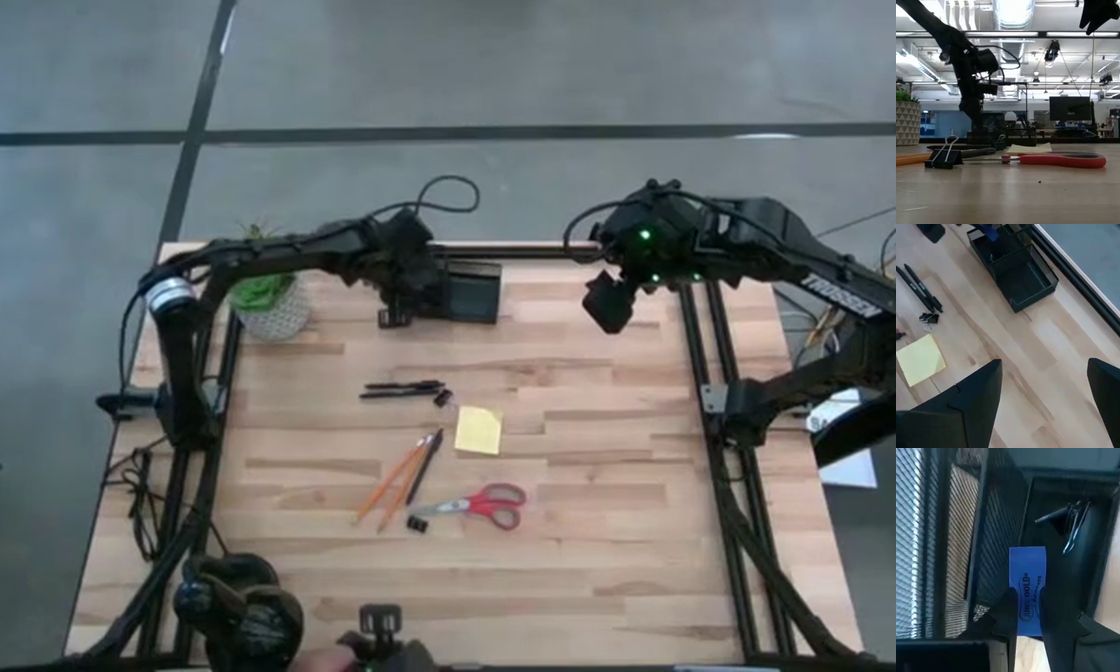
- Is the small clip located at x=928, y=317 positioned to the left or right of the gripper in this frame?
- From the hand's current position, the small clip located at x=928, y=317 is to the left.
- how far do I still have to push forward to be even with the small clip located at x=928, y=317
Roughly is fine.
- Along the tool axis, the small clip located at x=928, y=317 sits beyond the tool tip by 31 cm.
